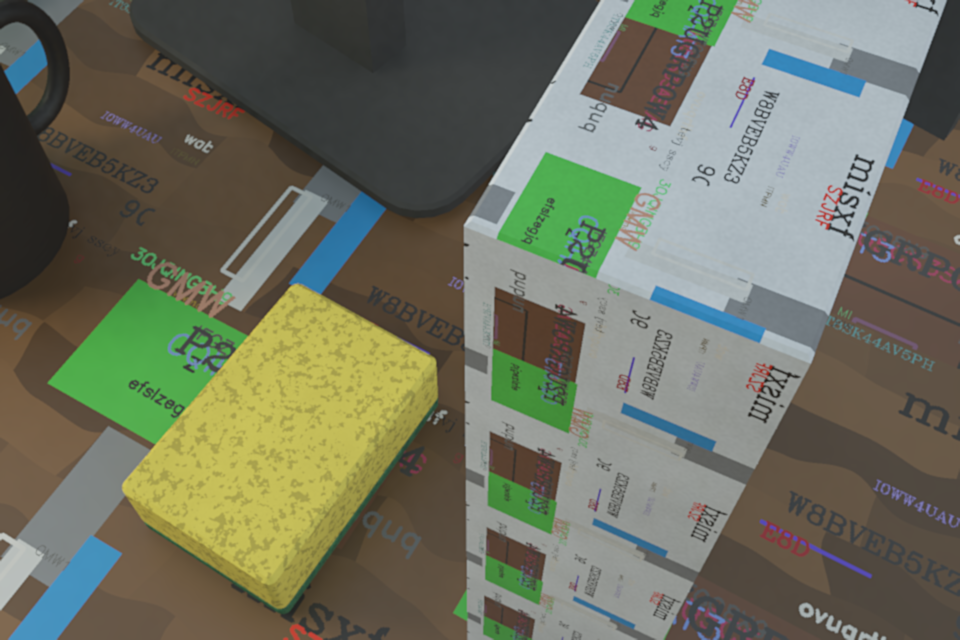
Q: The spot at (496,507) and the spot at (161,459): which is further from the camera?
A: The spot at (161,459).
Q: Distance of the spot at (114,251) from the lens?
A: 50.9 cm.
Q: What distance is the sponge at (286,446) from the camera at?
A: 41.6 cm.
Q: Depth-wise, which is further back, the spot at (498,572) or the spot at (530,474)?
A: The spot at (498,572).
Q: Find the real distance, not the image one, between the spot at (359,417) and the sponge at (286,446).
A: 2.9 cm.
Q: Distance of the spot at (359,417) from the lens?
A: 42.3 cm.
